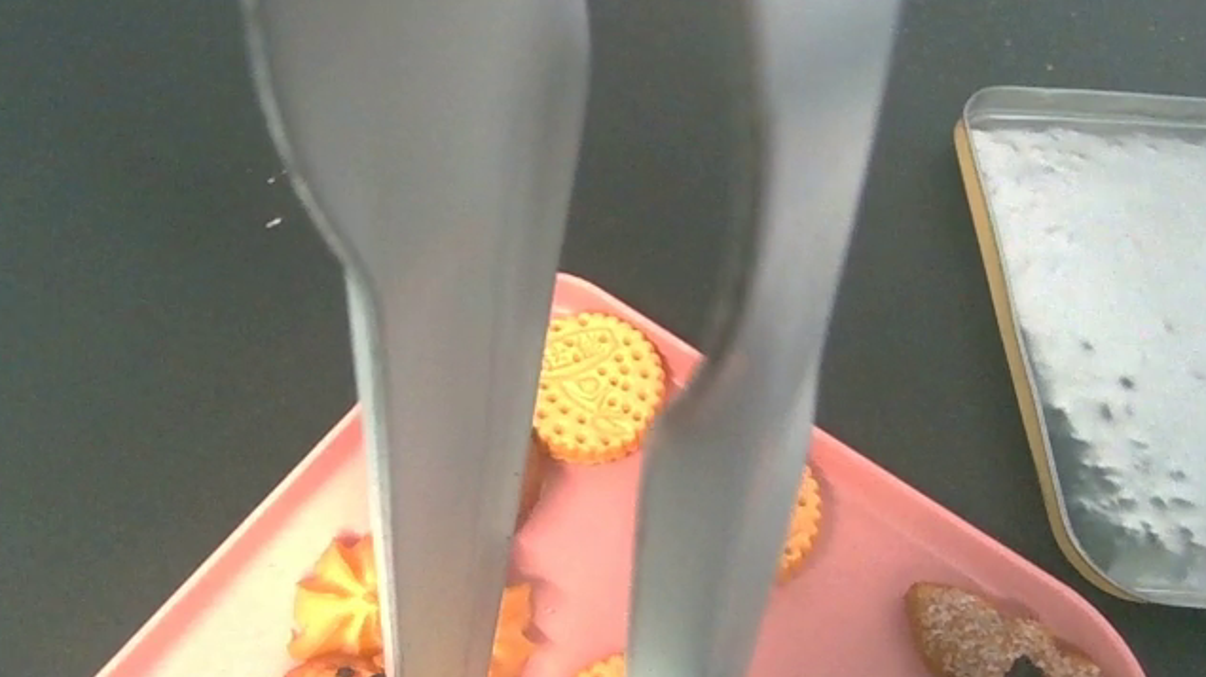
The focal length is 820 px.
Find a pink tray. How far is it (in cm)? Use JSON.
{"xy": [837, 666], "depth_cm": 21.5}
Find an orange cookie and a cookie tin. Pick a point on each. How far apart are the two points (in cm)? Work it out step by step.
Orange cookie: at (602, 378), depth ≈ 25.1 cm
Cookie tin: at (1150, 198), depth ≈ 29.7 cm
Gap across the image ≈ 21.3 cm
Depth gap = 29.7 - 25.1 = 4.6 cm
Total distance = √(gap across the image² + depth gap²) = √(21.3² + 4.6²) = 21.8 cm
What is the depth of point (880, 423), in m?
0.255
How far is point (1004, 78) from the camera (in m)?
0.339
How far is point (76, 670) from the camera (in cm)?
22.2
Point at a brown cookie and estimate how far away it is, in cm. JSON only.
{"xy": [1015, 676], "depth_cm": 20.5}
